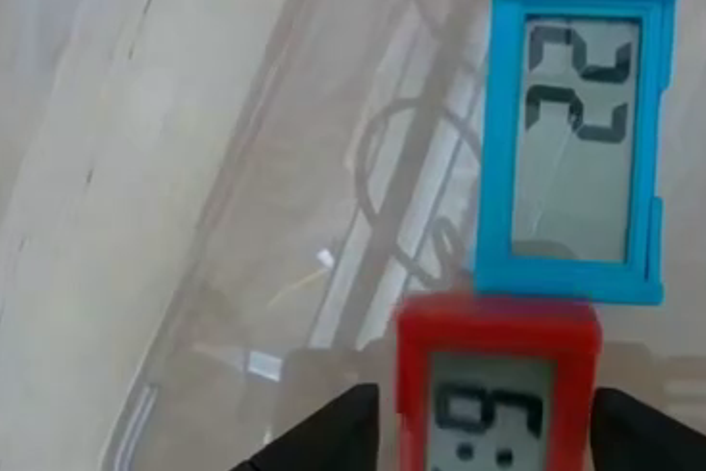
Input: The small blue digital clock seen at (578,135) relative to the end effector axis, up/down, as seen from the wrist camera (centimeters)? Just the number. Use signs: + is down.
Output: -4.5
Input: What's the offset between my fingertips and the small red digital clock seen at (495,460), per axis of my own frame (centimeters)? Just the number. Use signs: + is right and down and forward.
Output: +0.3, +1.0, +0.0
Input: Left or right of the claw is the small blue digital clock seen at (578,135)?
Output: right
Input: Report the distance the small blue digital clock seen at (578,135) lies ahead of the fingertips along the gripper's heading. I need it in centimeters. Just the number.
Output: 2.8
